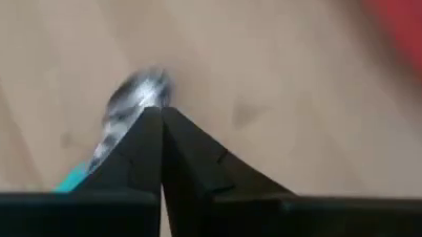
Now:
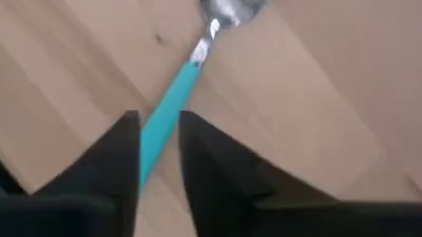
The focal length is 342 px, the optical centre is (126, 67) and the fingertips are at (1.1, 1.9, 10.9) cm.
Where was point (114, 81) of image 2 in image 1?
[25, 161]
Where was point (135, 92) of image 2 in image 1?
[36, 173]
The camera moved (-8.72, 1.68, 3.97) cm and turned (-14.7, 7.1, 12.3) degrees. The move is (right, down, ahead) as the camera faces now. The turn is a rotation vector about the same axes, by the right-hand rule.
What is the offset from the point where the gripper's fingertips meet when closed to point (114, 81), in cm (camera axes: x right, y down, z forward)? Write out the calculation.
In image 1: (25, 161)
Lens distortion: small
Without the rotation = (25, 161) rotated by (14.7, -7.1, -12.3) degrees = (-4, 97)
Disparity in x = -4 - 114 = -118 px
Pixels from centre = -4 - 126 = -130 px
Depth = (focal length * move right - pixels from centre * move ahead) / disparity = (342 * (-8.72) - (-130) * 3.97) / (-118) = (-2982.24 - (-516.1)) / (-118) = -2466.14 / (-118) = 20.9 cm
Right of the camera = (x - centre x) * depth / focal length = (114 - 126) * 20.9 / 342 = -0.7 cm
Down from the camera = (y - centre y) * depth / focal length = (81 - 67) * 20.9 / 342 = 0.9 cm
Offset = (right, down, depth) - fingertips = (-0.7, 0.9, 20.9) - (1.1, 1.9, 10.9) = (-1.8, -1.0, 10.0) cm
Between the fingers? no
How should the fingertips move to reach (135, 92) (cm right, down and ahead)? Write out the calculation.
In image 1: (36, 173)
Lens distortion: small
Without the rotation = (36, 173) rotated by (14.7, -7.1, -12.3) degrees = (11, 105)
Disparity in x = 11 - 135 = -124 px
Pixels from centre = 11 - 126 = -115 px
Depth = (focal length * move right - pixels from centre * move ahead) / disparity = (342 * (-8.72) - (-115) * 3.97) / (-124) = (-2982.24 - (-456.55)) / (-124) = -2525.69 / (-124) = 20.4 cm
Right of the camera = (x - centre x) * depth / focal length = (135 - 126) * 20.4 / 342 = 0.5 cm
Down from the camera = (y - centre y) * depth / focal length = (92 - 67) * 20.4 / 342 = 1.5 cm
Offset = (right, down, depth) - fingertips = (0.5, 1.5, 20.4) - (1.1, 1.9, 10.9) = (-0.6, -0.4, 9.5) cm
Between the fingers? no
